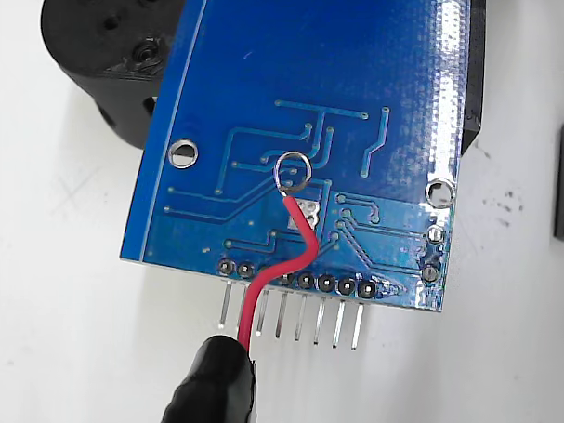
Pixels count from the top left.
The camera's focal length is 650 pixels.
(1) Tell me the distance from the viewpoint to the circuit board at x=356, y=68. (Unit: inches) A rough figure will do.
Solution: about 7 in
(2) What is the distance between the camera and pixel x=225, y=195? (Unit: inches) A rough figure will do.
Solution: about 7 in
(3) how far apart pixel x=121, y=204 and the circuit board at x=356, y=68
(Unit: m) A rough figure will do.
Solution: about 0.13 m
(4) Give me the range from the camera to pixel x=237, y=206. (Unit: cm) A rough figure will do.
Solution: about 17 cm
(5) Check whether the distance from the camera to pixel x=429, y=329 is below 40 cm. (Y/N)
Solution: Y
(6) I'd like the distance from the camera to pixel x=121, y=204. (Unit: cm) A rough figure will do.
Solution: about 26 cm
